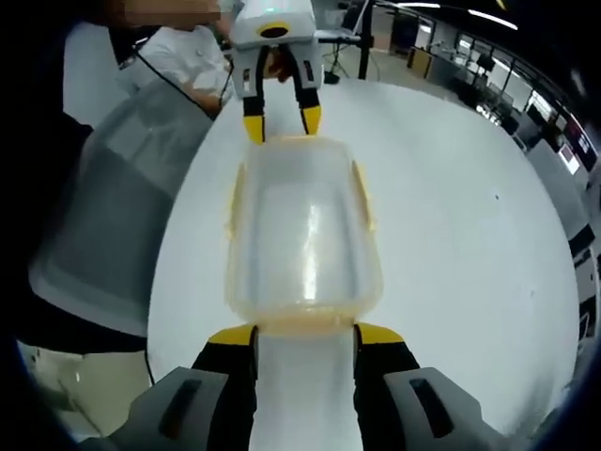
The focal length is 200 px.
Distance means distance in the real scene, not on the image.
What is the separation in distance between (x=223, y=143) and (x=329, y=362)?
1.212 feet

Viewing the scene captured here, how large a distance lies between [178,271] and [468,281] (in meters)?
0.368

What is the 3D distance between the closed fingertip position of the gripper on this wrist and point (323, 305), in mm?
34

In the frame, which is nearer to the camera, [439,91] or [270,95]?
[270,95]

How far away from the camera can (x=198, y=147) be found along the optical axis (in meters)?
0.341

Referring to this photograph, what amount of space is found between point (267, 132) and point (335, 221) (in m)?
0.227

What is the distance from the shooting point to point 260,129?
0.199 meters

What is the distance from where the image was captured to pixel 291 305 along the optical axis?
161mm

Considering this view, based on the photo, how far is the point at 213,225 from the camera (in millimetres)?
235

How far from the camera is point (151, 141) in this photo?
246 mm

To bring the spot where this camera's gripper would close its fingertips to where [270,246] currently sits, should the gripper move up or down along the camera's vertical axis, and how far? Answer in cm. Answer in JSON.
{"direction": "up", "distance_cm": 4.1}

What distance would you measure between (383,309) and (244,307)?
13.8 cm

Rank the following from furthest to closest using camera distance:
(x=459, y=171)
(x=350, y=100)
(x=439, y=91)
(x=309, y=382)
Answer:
(x=439, y=91) > (x=350, y=100) > (x=459, y=171) > (x=309, y=382)

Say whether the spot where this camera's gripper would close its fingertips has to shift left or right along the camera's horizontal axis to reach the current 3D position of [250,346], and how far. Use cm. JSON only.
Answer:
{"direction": "left", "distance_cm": 3.6}

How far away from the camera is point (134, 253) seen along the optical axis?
0.652 ft

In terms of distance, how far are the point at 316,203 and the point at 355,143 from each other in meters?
0.164

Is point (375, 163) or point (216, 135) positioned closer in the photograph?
point (375, 163)

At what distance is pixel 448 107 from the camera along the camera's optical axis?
456 mm

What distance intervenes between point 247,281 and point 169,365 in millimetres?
152

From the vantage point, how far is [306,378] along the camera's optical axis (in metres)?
0.153

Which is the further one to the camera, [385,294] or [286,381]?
[385,294]

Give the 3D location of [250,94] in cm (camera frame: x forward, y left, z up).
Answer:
(17.3, 5.8, 15.0)

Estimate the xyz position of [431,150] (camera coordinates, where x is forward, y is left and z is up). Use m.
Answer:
(0.308, -0.251, 0.159)

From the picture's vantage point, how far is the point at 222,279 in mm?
203

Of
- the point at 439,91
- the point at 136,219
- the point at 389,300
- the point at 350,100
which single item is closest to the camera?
the point at 389,300

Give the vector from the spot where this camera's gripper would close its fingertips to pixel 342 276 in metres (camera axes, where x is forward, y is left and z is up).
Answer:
(0.047, -0.024, 0.015)

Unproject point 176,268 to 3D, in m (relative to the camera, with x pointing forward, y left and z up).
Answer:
(0.208, 0.159, -0.045)
